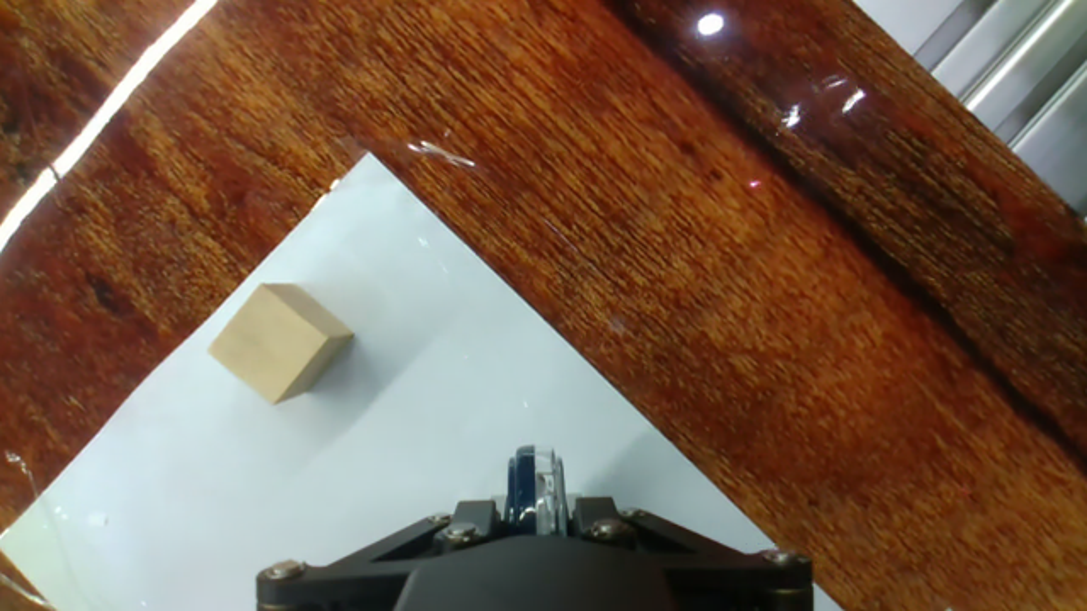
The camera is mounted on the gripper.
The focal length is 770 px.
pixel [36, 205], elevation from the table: 0.0 cm
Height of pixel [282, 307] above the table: 3.1 cm
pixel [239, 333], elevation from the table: 3.1 cm
